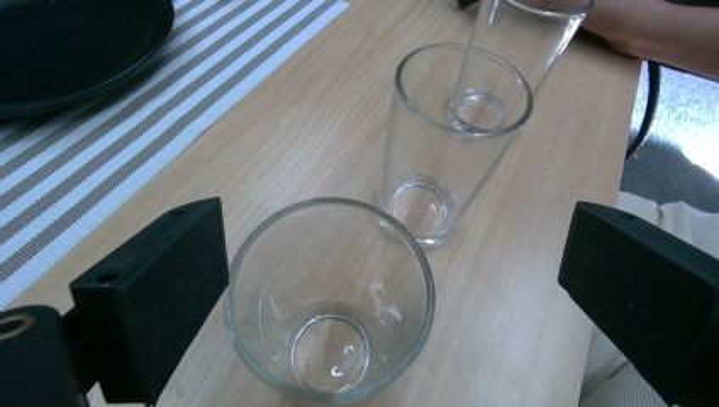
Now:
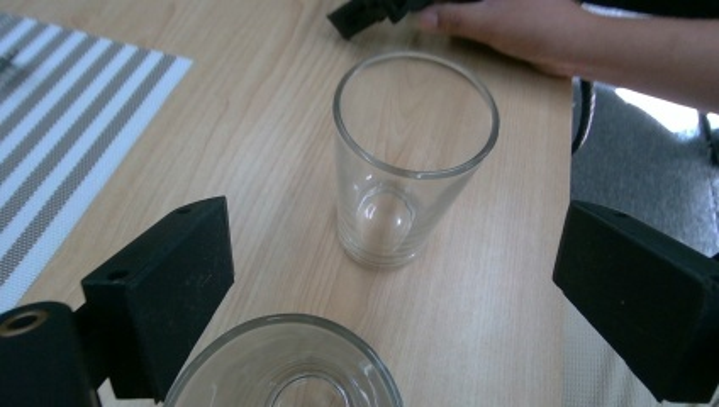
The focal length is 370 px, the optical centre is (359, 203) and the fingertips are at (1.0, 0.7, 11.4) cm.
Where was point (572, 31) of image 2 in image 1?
[646, 12]
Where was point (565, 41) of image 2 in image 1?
[639, 20]
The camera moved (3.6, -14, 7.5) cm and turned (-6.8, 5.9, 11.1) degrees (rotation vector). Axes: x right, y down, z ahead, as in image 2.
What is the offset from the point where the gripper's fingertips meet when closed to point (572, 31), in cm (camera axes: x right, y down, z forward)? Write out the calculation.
In image 1: (646, 12)
Lens distortion: small
With the camera's turn undone = (646, 12) rotated by (6.8, -5.9, -11.1) degrees = (563, -82)
Shift in y = -82 - 31 = -113 px
Pixels from centre = -82 - 203 = -285 px
Depth = (focal length * move down - pixels from centre * move ahead) / shift = (370 * (-14) - (-285) * 7.5) / (-113) = (-5180 - (-2137.5)) / (-113) = -3042.5 / (-113) = 26.9 cm
Right of the camera ~ 15.7 cm
Down from the camera ~ -12.7 cm
Offset = (right, down, depth) - fingertips = (15.7, -12.7, 26.9) - (1.0, 0.7, 11.4) = (14.7, -13.4, 15.5) cm
Between the fingers? no
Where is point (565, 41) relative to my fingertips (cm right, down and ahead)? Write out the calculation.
In image 1: (639, 20)
Lens distortion: small
With the camera's turn undone = (639, 20) rotated by (6.8, -5.9, -11.1) degrees = (558, -72)
Shift in y = -72 - 41 = -113 px
Pixels from centre = -72 - 203 = -275 px
Depth = (focal length * move down - pixels from centre * move ahead) / shift = (370 * (-14) - (-275) * 7.5) / (-113) = (-5180 - (-2062.5)) / (-113) = -3117.5 / (-113) = 27.6 cm
Right of the camera ~ 15.6 cm
Down from the camera ~ -12.3 cm
Offset = (right, down, depth) - fingertips = (15.6, -12.3, 27.6) - (1.0, 0.7, 11.4) = (14.6, -13.0, 16.2) cm
Between the fingers? no
